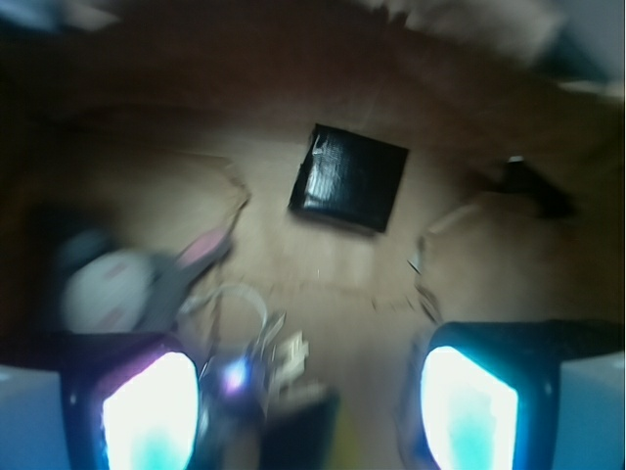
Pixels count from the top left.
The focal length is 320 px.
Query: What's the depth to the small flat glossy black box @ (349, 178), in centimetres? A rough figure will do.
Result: I'd say 15 centimetres.
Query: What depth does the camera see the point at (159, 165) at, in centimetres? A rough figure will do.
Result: Somewhere near 16 centimetres.
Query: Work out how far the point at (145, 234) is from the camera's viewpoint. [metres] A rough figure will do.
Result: Maybe 0.15 metres.
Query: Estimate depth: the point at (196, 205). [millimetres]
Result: 156 millimetres or so.
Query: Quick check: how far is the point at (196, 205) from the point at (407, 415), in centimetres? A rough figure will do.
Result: 15 centimetres
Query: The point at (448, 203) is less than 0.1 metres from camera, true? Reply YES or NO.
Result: NO
